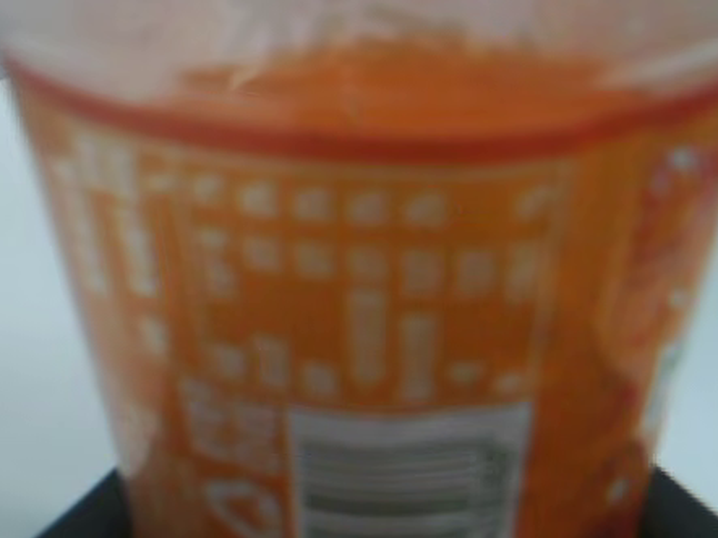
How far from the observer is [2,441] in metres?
0.242

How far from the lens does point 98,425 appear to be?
0.808 feet

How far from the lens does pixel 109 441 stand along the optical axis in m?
0.241

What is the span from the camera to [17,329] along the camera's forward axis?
0.282 meters

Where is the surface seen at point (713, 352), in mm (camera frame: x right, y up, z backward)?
(116, -27, -262)

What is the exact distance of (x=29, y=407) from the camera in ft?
0.829

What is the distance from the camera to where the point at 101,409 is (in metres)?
0.251

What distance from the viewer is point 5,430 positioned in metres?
0.246

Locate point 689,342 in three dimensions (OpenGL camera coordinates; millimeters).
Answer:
(108, -24, -262)

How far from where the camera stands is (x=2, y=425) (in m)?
0.247

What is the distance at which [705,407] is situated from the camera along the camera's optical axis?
24.3 cm
